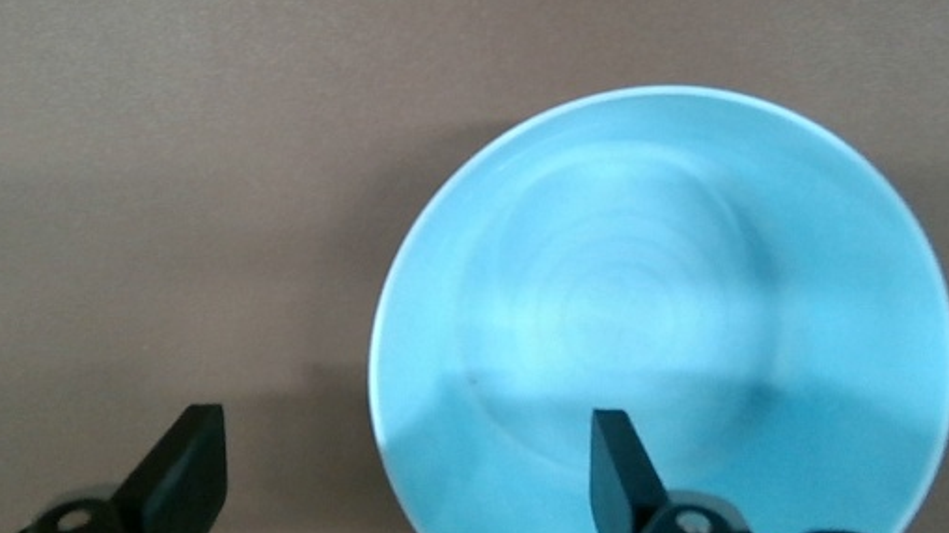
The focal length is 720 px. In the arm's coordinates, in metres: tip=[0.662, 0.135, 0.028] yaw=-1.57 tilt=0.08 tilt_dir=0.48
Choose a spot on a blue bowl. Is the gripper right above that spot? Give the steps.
Blue bowl: at (677, 256)
Spot straight below the gripper: (414, 433)
Offset right in the image ≈ 0.067 m
Offset up in the image ≈ 0.035 m
Image right, in the arm's axes = (cos(yaw), sin(yaw)) = (cos(-1.57), sin(-1.57)) = (0.001, -1.000)
Image up, in the arm's axes = (-sin(yaw), cos(yaw)) = (1.000, 0.001)
Move = offset right × image right + offset up × image up = 0.067 × (0.001, -1.000) + 0.035 × (1.000, 0.001) = (0.035, -0.067) m
Goal = tip + move = (0.662, 0.135) + (0.035, -0.067) = (0.697, 0.068) m
Length of the move = √(0.035² + (-0.067)²) = 0.076 m
Lined up (within 0.02 m)? 0.076 ≥ 0.02, so no
